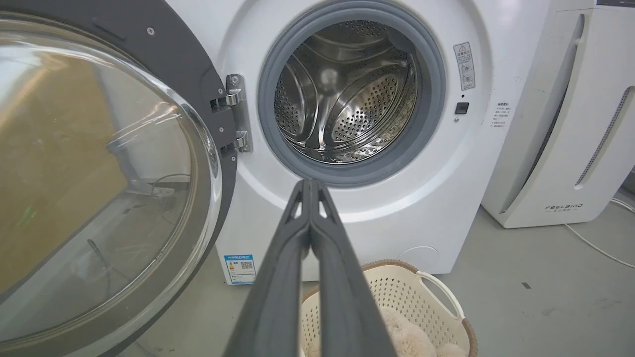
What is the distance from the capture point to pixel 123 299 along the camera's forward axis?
0.953 ft

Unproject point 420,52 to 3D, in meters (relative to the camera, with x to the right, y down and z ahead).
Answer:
(0.176, -0.198, 0.395)

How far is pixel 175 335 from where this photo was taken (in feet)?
1.82

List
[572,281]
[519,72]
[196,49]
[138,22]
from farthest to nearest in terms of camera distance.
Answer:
[572,281] > [519,72] > [196,49] > [138,22]

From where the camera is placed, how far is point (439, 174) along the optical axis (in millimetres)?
508

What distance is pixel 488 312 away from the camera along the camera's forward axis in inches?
23.01

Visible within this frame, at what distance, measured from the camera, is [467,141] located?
0.47 m

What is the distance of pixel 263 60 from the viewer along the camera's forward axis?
0.40 m

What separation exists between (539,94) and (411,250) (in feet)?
1.91

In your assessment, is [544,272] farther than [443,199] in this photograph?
Yes

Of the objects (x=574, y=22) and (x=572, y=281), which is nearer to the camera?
(x=574, y=22)

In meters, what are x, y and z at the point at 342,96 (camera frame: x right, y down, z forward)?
(0.091, -0.245, 0.785)

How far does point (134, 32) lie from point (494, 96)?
53.4 cm

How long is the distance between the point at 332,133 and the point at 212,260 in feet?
1.85

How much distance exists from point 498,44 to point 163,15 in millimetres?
481

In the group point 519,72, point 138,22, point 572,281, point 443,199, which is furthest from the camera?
point 572,281

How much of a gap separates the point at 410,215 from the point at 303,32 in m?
0.43

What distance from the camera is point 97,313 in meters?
0.27

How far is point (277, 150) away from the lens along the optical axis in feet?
1.55

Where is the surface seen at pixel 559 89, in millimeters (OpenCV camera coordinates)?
(654, -218, 607)

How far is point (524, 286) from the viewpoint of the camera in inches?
25.37

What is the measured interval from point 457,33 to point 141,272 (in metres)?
0.59

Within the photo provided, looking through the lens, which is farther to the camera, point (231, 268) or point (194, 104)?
point (231, 268)
